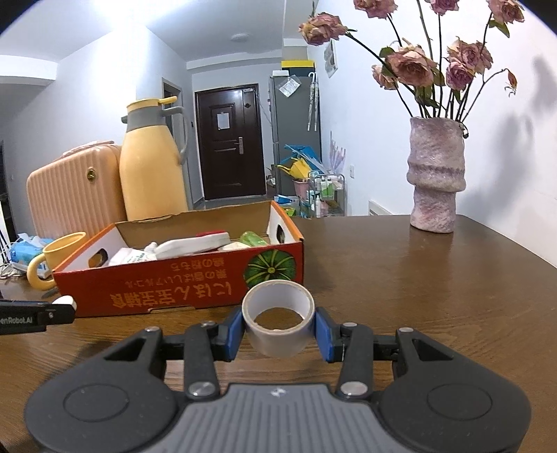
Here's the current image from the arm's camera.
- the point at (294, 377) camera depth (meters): 0.2
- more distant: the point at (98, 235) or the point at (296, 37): point at (296, 37)
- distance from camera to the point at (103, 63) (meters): 1.9
